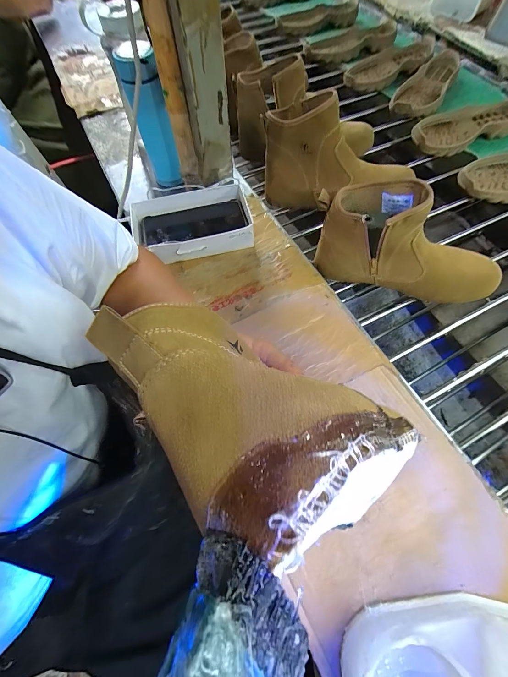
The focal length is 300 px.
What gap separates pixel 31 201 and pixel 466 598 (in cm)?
49.3

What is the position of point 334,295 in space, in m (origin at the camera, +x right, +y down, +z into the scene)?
(0.123, -0.066, 0.456)

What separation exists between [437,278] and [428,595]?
38.9 cm

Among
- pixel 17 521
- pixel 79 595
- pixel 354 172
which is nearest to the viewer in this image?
pixel 17 521

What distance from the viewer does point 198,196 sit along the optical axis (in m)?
0.501

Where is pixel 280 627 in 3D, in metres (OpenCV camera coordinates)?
(0.007, 0.081, 0.083)

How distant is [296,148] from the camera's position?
501 millimetres

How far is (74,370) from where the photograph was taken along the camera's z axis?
23.4 cm

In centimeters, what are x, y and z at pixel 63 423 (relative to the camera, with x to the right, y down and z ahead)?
(-15.6, 6.9, 24.1)

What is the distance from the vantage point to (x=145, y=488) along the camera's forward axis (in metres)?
0.361

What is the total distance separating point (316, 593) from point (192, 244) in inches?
17.96

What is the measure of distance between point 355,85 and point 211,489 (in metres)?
1.043

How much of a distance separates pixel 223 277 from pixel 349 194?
219 mm

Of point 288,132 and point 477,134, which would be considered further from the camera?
point 477,134

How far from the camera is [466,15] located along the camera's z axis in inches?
35.55

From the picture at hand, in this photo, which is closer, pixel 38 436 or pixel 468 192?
pixel 38 436

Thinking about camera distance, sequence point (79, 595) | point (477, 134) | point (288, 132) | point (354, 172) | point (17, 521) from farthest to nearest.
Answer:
point (477, 134) → point (354, 172) → point (288, 132) → point (79, 595) → point (17, 521)

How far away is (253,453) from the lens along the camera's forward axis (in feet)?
0.318

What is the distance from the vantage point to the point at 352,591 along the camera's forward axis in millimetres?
291

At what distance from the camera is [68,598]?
0.326 m

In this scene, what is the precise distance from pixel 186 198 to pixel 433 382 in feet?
3.090

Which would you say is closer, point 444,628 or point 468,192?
point 444,628

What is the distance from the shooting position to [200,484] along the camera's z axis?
4.06 inches
